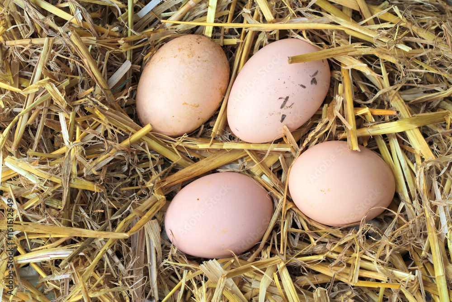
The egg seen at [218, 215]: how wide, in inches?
~1.7in.
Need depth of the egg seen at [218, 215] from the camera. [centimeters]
~20.1cm.
